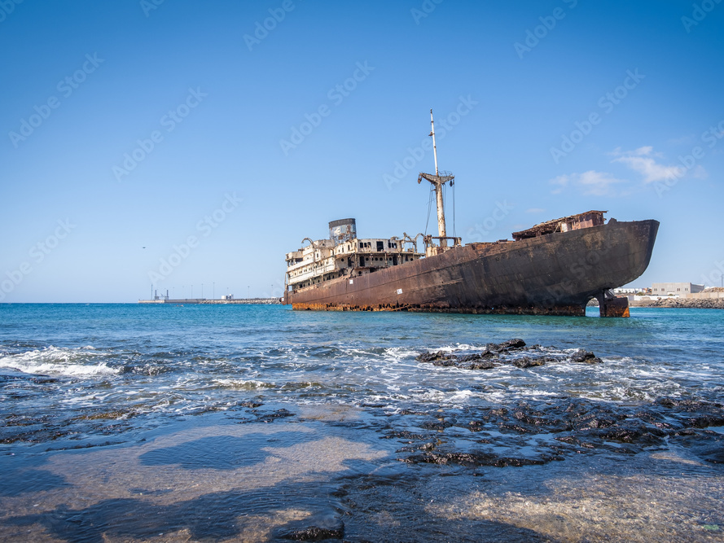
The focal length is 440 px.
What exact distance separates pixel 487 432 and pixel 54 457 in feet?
12.1

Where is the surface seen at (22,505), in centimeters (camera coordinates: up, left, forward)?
(-142, 205, 272)

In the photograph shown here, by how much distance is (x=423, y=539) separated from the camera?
7.15 ft

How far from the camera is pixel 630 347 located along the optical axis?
36.4ft

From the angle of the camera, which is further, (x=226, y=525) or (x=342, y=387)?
(x=342, y=387)

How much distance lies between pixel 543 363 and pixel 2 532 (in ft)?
26.2

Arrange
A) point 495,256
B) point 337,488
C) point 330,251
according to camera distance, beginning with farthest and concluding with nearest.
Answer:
point 330,251 → point 495,256 → point 337,488

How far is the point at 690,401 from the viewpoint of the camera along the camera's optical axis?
5006mm

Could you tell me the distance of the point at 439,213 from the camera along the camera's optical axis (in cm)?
3435

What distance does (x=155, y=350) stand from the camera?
469 inches

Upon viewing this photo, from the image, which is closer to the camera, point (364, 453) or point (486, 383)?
point (364, 453)

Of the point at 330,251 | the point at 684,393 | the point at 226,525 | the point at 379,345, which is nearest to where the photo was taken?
the point at 226,525

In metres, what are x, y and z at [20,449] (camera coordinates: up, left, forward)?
(-1.53, 2.93, 3.86)

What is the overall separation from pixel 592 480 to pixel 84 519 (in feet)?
10.2

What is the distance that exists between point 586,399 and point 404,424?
255cm

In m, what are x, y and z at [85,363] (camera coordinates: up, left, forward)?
(-2.00, 5.97, 9.70)

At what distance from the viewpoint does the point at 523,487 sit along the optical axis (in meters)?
2.82

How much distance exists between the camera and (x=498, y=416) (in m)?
4.64

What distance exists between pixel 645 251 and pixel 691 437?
65.7 ft

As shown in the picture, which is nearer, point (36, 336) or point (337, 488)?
point (337, 488)

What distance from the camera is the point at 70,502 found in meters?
2.75

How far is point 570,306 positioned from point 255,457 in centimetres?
2325

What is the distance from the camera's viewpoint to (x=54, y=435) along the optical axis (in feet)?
14.1
